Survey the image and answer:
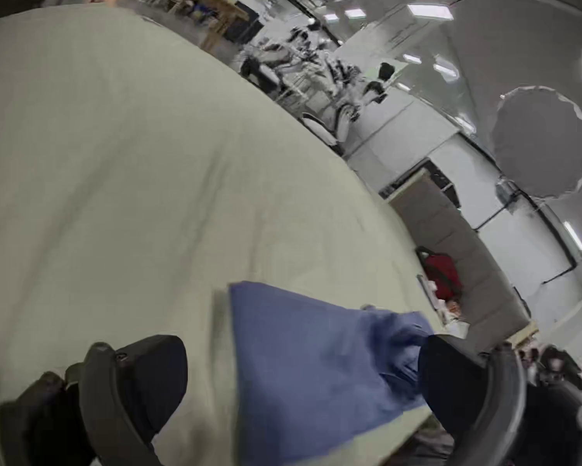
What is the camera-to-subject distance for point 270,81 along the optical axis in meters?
2.984

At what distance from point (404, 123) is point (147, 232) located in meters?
3.623

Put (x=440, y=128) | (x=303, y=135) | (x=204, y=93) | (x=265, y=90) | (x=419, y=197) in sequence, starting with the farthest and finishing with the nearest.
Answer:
(x=265, y=90) → (x=440, y=128) → (x=419, y=197) → (x=303, y=135) → (x=204, y=93)

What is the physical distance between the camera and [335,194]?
505mm

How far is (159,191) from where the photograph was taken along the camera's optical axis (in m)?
0.160

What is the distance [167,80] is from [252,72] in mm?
3415

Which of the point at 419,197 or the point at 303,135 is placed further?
the point at 419,197

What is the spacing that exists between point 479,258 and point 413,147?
2340 millimetres

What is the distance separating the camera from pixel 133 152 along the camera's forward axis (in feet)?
0.523

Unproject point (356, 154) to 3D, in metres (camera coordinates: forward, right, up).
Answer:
(3.393, 1.078, 1.306)

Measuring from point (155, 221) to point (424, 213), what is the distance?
1.382 meters

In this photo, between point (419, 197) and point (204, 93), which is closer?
point (204, 93)

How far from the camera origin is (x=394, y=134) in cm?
289.8

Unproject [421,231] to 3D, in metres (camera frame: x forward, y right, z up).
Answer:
(1.157, 0.772, 0.008)

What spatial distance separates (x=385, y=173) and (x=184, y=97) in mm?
3074

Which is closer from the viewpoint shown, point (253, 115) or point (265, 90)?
point (253, 115)

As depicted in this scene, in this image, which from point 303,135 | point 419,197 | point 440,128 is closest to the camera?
point 303,135

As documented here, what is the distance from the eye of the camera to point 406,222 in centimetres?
125.8

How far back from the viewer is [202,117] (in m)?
0.286

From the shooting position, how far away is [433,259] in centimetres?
93.6

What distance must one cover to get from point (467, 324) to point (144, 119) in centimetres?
128.4

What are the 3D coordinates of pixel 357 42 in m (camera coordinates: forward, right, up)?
(4.027, 1.600, 4.834)

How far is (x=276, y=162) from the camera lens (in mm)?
370
